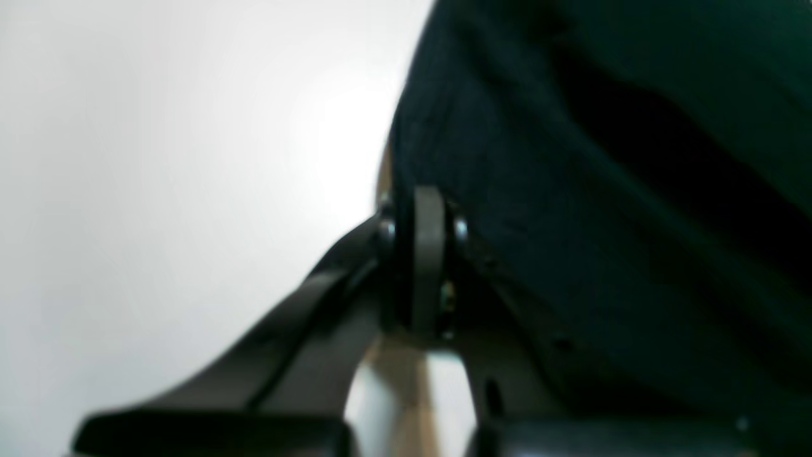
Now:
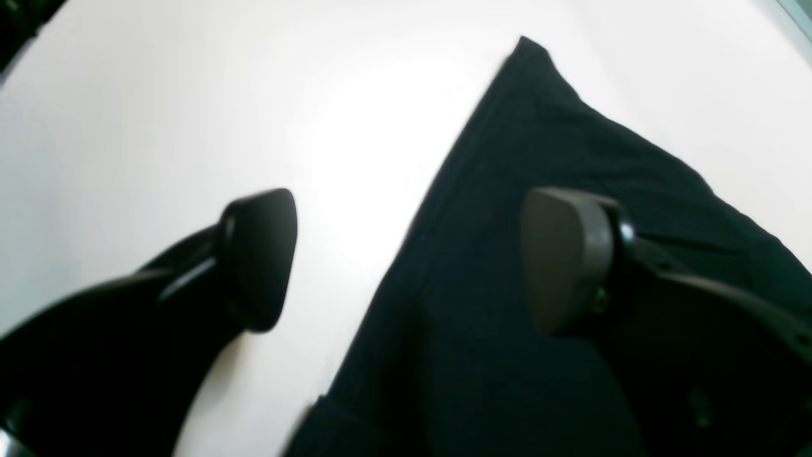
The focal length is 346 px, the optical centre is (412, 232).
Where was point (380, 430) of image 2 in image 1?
moved
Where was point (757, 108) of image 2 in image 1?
out of view
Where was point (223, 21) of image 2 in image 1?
out of view
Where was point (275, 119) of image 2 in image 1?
out of view
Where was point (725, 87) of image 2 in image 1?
out of view
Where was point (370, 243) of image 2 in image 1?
[297, 105]
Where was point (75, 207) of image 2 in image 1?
out of view
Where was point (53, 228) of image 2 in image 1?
out of view
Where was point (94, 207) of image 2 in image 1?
out of view
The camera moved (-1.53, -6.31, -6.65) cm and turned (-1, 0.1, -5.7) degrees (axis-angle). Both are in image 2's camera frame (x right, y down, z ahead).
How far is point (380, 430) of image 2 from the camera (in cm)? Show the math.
In image 1: it moved, so can't triangulate
Depth by eye ≈ 15.9 cm
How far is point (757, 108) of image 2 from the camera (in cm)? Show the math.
In image 1: out of view, so can't triangulate
Depth by eye ≈ 30.4 cm
